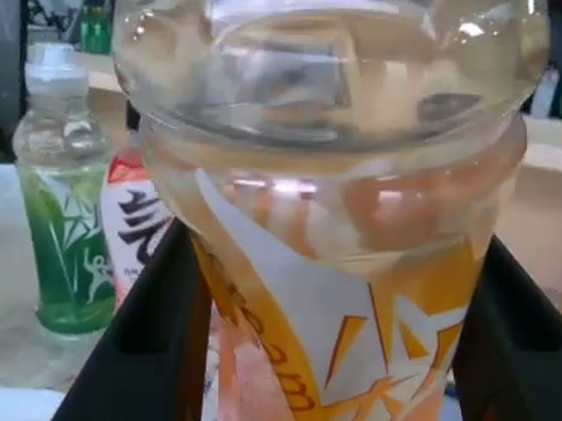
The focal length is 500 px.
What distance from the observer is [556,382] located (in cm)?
7.3

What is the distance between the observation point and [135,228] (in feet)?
1.008

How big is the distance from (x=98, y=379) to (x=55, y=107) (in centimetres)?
31.3

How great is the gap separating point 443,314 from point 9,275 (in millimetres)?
440

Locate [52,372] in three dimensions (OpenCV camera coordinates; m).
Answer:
(-0.175, 0.125, 0.378)

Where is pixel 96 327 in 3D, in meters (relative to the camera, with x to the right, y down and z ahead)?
(-0.151, 0.096, 0.407)

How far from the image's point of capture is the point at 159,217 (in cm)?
30.5

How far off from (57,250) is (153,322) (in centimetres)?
31.8

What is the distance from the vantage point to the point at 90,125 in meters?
0.357

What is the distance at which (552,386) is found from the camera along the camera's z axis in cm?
7.3

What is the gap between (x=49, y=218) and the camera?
361mm

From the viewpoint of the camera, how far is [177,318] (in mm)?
88

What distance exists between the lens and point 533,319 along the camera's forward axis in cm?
8.7

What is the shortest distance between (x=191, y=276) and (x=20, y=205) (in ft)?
1.225

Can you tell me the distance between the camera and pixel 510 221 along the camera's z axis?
21.79 inches

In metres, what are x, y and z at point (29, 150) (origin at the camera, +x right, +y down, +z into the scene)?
(-0.172, -0.041, 0.344)
